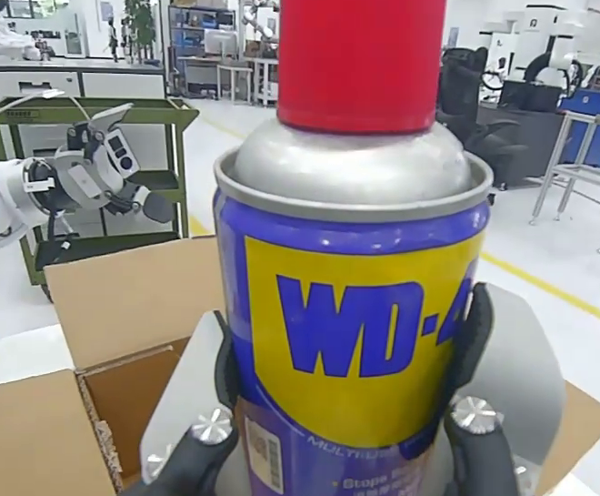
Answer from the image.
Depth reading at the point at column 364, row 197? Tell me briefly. The depth of the point at column 364, row 197 is 8.2 cm.
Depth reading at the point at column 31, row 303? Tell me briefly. The depth of the point at column 31, row 303 is 188.3 cm.
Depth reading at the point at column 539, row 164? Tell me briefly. The depth of the point at column 539, row 164 is 384.1 cm.
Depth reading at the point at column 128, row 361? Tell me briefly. The depth of the point at column 128, row 361 is 40.3 cm.
